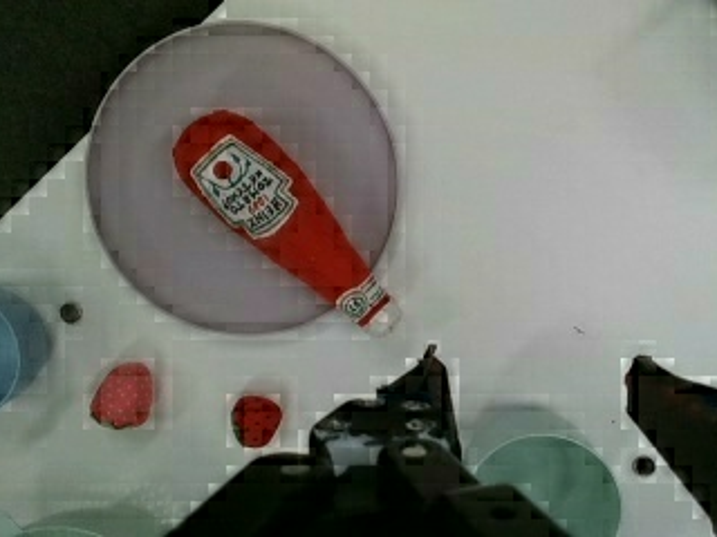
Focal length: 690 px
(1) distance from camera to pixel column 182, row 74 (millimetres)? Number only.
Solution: 541
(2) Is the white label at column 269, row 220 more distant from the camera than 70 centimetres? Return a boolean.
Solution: false
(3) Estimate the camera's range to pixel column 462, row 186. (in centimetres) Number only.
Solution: 56.4
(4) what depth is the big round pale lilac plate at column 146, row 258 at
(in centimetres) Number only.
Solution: 56.3
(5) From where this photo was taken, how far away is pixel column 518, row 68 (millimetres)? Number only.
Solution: 560
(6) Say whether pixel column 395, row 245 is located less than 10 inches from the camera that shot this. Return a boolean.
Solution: false
